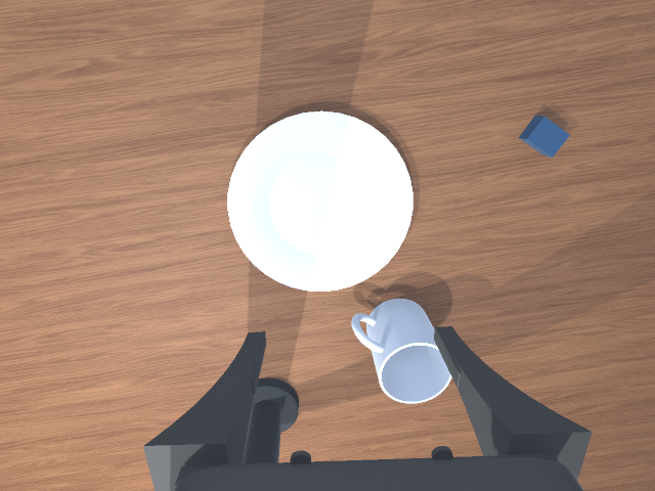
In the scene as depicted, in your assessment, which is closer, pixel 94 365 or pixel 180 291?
pixel 180 291

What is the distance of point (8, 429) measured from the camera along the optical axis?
1.810ft

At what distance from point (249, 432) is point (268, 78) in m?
0.427

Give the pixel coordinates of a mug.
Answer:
[409, 364]

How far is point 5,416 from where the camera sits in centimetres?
54.3

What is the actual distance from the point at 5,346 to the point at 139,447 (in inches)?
9.28

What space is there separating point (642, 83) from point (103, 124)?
23.36 inches

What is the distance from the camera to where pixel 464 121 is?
0.426 m

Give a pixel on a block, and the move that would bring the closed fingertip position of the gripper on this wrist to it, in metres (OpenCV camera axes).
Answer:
[543,136], offset (0.229, -0.158, 0.257)

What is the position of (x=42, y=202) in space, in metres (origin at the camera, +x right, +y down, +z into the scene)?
(-0.329, -0.050, 0.436)

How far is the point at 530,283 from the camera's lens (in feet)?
1.656

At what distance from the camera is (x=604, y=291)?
0.514 meters

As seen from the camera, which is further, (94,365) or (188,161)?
(94,365)

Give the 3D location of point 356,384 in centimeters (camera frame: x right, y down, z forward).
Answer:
(4.3, 20.2, 55.1)

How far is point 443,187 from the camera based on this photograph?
452mm

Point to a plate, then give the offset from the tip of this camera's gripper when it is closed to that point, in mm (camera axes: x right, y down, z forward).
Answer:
(320, 201), offset (-17, -90, 287)

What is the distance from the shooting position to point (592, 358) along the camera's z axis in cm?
55.4

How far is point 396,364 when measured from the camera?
0.502 metres

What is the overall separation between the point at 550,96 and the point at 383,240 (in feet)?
0.799

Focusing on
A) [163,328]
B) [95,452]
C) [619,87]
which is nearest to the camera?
[619,87]
